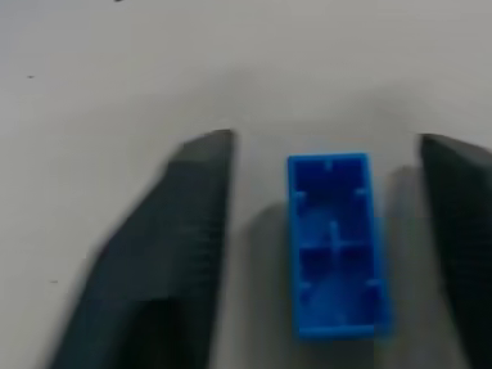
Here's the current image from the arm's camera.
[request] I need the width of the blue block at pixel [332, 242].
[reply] 0.016 m
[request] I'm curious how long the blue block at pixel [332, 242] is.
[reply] 0.032 m
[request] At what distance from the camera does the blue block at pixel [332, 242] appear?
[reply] 0.095 m
